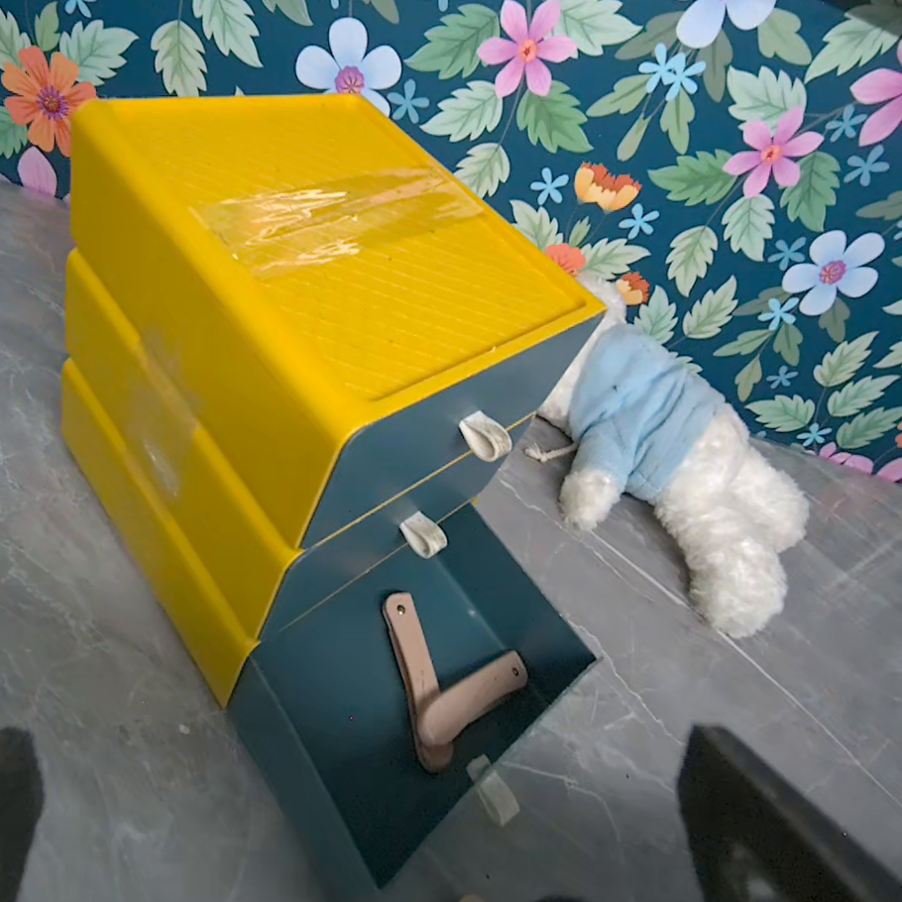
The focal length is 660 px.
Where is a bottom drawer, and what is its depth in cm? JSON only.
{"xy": [315, 709], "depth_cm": 38.2}
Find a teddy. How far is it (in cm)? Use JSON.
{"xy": [665, 448], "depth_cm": 54.2}
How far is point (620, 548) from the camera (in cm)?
55.8
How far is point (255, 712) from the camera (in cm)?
33.6
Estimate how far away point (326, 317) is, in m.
0.255
